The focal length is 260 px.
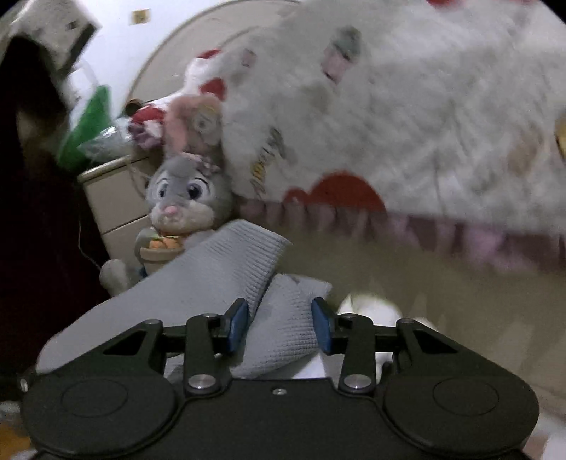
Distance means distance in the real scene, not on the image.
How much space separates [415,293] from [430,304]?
29 mm

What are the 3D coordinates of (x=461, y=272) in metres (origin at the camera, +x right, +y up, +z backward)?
(0.230, -0.034, -0.272)

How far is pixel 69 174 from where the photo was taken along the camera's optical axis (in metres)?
0.469

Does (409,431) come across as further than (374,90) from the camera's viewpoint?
No

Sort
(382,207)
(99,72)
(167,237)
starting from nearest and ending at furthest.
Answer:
(382,207) < (167,237) < (99,72)

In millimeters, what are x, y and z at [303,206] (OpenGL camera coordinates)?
(44, 70, -455)

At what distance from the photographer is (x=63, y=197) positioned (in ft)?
1.361

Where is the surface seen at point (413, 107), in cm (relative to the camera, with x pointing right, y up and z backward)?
(15.4, 15.8, -24.2)

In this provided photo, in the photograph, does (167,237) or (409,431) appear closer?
(409,431)

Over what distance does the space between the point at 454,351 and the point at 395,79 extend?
0.305m

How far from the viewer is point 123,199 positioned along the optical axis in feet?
1.856

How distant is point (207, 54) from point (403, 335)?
0.959 m

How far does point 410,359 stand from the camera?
6.6 cm

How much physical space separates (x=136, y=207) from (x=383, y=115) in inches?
22.84

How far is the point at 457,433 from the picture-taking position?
1.29 inches

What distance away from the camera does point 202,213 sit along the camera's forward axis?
20.87 inches

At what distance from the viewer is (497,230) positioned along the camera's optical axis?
0.207 metres

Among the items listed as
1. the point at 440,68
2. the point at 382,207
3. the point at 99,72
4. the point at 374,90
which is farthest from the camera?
the point at 99,72

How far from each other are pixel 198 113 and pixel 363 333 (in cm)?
58.6

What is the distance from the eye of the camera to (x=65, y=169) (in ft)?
1.485

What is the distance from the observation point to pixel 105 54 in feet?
2.052

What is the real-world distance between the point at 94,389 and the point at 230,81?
2.029ft

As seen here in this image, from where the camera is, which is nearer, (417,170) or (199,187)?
(417,170)
